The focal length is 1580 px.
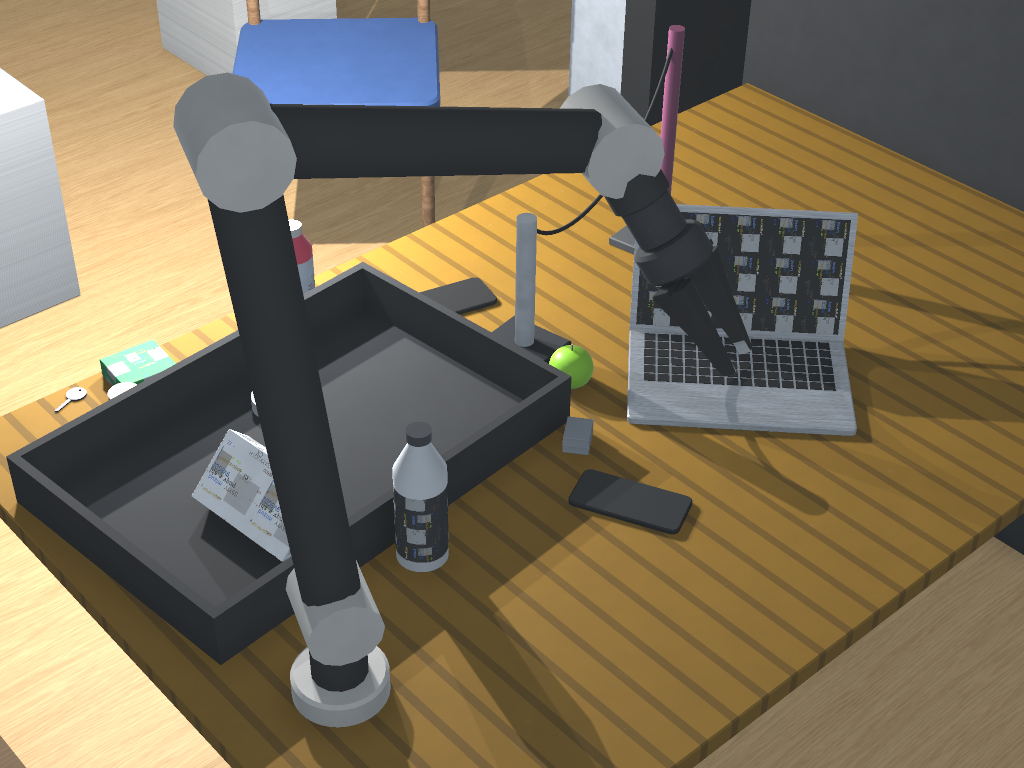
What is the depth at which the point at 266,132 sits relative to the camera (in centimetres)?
126.2

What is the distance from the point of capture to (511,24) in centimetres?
462.2

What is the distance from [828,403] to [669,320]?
26.5cm

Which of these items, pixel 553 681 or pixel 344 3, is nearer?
pixel 553 681

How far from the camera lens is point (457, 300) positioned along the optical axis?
91.97 inches

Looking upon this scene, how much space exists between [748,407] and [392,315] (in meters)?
0.53

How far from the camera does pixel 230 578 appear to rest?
188.0 centimetres

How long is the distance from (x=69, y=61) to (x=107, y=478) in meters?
2.69

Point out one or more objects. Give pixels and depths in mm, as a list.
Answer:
- laptop (780, 320): 2255 mm
- key (73, 396): 2153 mm

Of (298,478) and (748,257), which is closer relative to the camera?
(298,478)

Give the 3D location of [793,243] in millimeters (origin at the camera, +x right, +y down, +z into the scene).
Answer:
(394, -197, 2214)

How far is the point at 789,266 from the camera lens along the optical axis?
87.63 inches

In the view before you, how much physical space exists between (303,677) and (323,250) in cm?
204.4

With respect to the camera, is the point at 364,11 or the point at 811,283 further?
the point at 364,11

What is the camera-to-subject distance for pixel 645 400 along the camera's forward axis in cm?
214.6

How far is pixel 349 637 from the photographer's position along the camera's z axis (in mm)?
1636

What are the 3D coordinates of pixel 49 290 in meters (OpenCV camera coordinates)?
(-1.004, -0.203, 3.429)

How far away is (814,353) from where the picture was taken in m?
2.23
